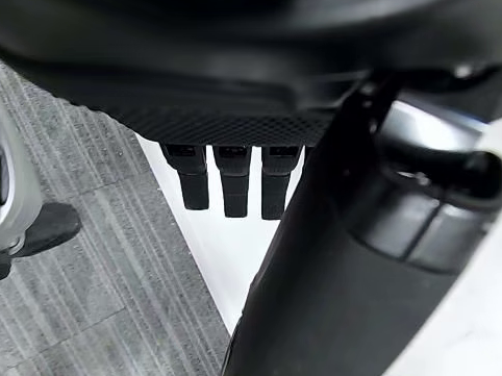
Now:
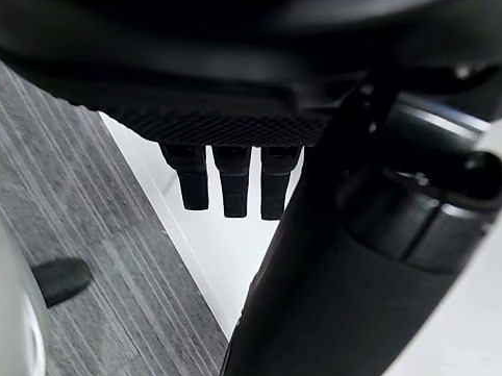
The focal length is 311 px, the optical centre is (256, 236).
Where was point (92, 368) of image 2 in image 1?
[77, 316]
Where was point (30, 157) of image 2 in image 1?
[25, 98]
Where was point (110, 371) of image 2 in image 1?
[96, 320]
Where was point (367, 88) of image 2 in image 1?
on the gripper
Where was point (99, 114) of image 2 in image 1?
hidden
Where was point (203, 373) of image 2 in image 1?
[188, 331]
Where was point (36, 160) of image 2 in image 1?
[32, 102]
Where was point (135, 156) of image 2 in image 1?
hidden
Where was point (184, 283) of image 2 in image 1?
[175, 243]
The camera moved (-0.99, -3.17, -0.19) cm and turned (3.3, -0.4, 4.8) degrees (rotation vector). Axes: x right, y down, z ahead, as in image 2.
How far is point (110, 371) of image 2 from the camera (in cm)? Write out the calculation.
In image 1: (96, 320)
Lens distortion: small
Corrected for the turn = (96, 320) rotated by (-3.3, 0.4, -4.8) degrees = (104, 353)
Shift in y = 353 - 371 = -18 px
Pixels from centre = 353 - 236 = 117 px
Depth = (focal length * move down - pixels from centre * move ahead) / shift = (311 * (-3.17) - 117 * (-0.19)) / (-18) = (-985.87 - (-22.23)) / (-18) = -963.64 / (-18) = 53.5 cm
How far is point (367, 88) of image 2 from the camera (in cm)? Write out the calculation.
In image 1: it moves with the camera, so can't triangulate
Estimated depth ≈ 5.0 cm
